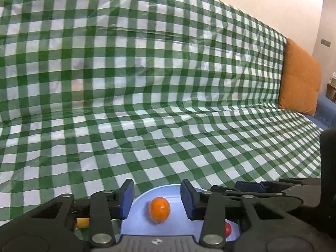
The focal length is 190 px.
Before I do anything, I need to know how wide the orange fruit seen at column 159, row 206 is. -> I'd say 3.6 centimetres.
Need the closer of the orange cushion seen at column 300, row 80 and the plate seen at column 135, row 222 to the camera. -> That's the plate.
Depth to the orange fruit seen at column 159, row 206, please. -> Roughly 29.0 centimetres.
